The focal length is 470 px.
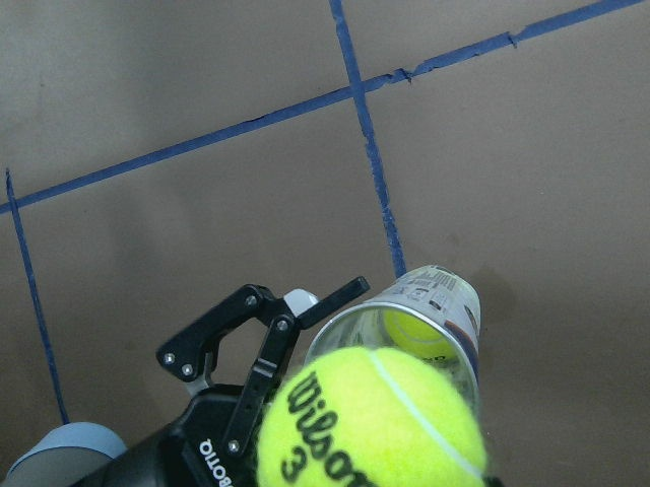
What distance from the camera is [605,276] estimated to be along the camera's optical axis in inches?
14.07

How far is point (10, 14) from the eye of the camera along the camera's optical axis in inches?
19.64

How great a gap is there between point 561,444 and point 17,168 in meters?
0.595

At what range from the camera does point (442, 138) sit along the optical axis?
15.10 inches

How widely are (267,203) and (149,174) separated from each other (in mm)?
129

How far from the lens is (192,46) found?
1.446 ft

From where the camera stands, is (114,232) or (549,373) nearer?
(549,373)

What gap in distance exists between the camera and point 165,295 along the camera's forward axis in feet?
1.546

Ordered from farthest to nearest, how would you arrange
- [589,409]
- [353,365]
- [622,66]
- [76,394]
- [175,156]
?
[76,394] > [175,156] > [589,409] > [622,66] > [353,365]

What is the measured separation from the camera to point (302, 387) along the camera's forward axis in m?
0.142

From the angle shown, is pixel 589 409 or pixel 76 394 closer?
pixel 589 409

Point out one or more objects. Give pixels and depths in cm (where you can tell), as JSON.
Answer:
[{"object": "holder", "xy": [448, 304]}, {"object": "ball", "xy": [370, 421], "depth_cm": 12.6}]

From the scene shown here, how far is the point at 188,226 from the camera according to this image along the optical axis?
0.458 metres

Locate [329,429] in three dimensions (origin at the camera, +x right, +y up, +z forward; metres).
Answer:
(0.001, -0.050, 0.126)

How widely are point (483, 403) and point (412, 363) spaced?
0.284m

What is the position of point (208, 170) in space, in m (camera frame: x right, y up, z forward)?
(-0.112, 0.068, 0.446)

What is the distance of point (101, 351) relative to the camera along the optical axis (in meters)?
0.500

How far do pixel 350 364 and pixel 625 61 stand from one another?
1.109 ft
